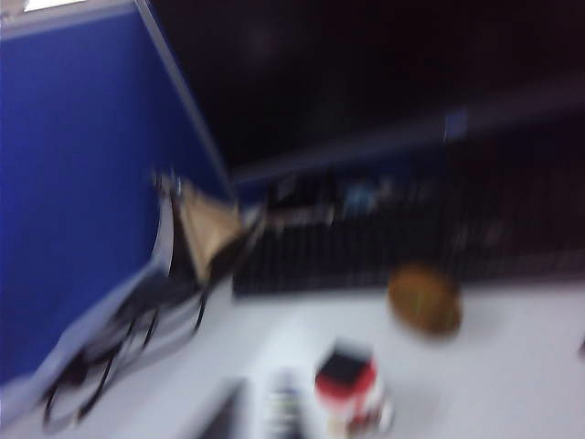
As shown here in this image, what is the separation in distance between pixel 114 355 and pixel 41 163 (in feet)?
0.98

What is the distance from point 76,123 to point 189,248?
274mm

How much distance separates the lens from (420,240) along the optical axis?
1.556ft

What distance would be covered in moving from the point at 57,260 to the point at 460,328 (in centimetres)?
56.6

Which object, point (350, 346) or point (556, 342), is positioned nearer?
point (556, 342)

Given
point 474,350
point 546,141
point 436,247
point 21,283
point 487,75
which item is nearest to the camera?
point 474,350

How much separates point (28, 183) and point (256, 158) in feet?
1.08

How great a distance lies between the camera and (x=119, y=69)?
710mm

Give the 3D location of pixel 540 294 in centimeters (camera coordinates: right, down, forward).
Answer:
(22.8, 7.2, 39.2)

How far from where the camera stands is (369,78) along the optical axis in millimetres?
460

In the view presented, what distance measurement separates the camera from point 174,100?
0.80m

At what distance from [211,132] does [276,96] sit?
121 millimetres

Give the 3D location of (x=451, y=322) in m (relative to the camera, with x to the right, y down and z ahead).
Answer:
(0.138, 0.093, 0.375)

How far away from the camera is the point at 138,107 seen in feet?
2.42

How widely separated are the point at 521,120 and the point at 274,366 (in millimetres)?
358

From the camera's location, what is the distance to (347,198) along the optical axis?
2.175 feet

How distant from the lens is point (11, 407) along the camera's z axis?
0.52m

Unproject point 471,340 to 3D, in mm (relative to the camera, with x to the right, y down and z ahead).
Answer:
(156, 110, 376)

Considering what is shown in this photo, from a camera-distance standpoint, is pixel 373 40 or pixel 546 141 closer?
pixel 373 40

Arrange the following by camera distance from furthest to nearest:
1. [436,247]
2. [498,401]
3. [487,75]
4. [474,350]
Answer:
[436,247] → [487,75] → [474,350] → [498,401]

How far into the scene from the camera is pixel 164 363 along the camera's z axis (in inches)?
20.37

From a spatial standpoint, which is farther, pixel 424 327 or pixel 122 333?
pixel 122 333

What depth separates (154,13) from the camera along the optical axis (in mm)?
522
